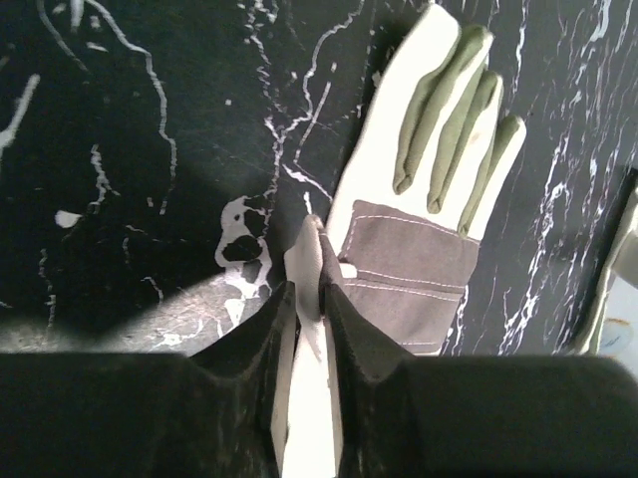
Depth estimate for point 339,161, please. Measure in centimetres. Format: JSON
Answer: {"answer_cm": 17.5}
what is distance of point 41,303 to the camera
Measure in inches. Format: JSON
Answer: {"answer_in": 4.6}
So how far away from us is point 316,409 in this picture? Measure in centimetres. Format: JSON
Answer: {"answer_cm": 20.5}
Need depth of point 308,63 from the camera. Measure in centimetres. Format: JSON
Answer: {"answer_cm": 15.2}
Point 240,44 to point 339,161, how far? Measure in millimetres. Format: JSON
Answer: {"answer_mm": 64}
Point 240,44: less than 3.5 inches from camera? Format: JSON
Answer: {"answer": false}
